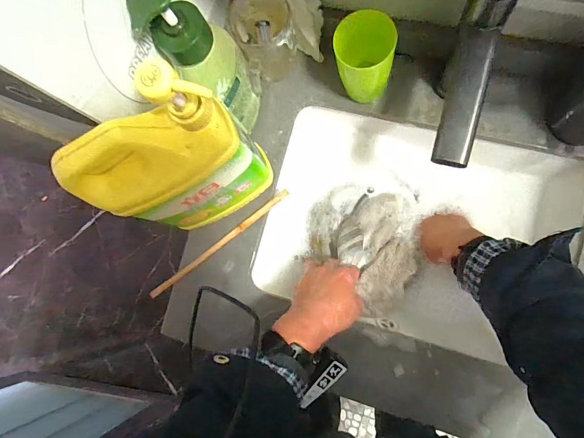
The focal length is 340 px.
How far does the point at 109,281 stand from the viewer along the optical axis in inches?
51.57

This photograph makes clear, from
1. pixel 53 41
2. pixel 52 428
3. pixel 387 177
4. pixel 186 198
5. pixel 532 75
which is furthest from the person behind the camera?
pixel 52 428

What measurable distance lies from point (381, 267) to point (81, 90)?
0.395 metres

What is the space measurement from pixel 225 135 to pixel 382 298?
313 millimetres

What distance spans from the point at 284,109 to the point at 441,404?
1.431 feet

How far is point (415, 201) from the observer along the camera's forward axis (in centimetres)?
52.9

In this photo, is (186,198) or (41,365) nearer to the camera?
(186,198)

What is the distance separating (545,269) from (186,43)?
1.302 feet

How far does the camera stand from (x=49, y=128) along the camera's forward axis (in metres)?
0.450

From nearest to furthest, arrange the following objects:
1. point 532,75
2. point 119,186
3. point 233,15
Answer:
point 119,186, point 532,75, point 233,15

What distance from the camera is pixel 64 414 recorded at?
944 millimetres

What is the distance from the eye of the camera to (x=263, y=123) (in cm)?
49.7

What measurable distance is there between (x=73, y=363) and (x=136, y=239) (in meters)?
0.512

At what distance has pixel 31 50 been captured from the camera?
264 mm

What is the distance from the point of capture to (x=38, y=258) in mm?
1452

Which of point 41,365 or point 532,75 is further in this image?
point 41,365

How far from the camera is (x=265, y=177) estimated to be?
0.434 meters

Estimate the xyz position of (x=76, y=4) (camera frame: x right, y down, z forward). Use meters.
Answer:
(-0.162, -0.162, 0.282)

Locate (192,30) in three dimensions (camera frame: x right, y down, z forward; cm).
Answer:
(-9.4, -17.9, 34.5)

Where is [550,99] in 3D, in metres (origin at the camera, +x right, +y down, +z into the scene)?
(0.313, -0.144, 0.405)

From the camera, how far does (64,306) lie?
136.3 cm

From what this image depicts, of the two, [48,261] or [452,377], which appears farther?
[48,261]

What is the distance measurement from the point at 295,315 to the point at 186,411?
0.435 feet
